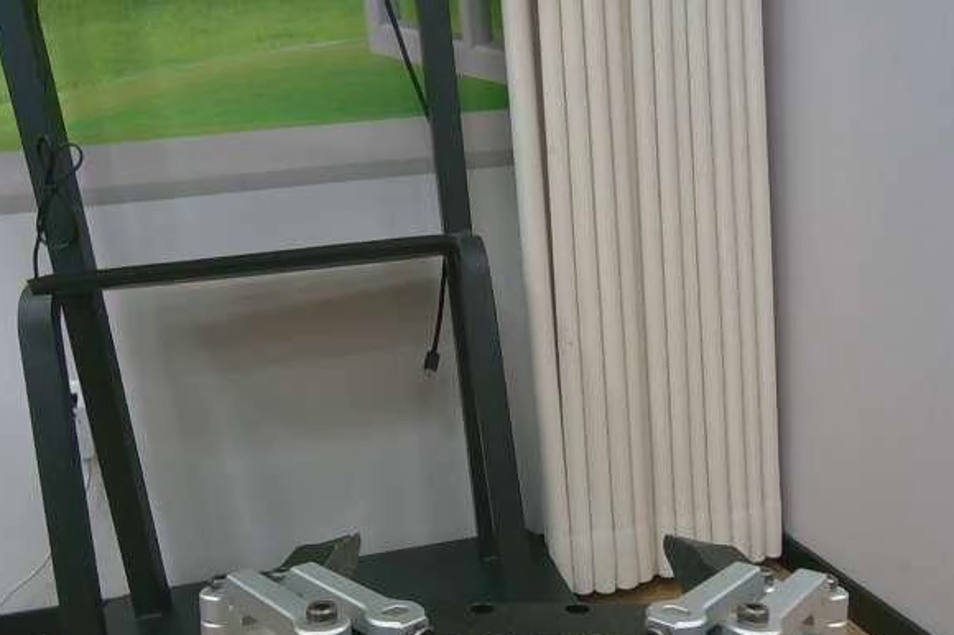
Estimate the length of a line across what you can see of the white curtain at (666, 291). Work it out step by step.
Real size ≈ 37.0 cm
Opposite edges: (526, 298), (771, 286)
Apparent size = √((771 − 526)² + (298 − 286)²) = 245 px
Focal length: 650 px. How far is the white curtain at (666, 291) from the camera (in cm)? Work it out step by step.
Depth = focal length × real size ÷ apparent size = 650 × 37.0 ÷ 245 = 98.2 cm
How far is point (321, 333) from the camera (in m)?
1.040
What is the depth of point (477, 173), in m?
1.019
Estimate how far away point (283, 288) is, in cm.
101.7
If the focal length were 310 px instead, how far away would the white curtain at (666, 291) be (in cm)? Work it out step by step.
Depth = focal length × real size ÷ apparent size = 310 × 37.0 ÷ 245 = 46.8 cm
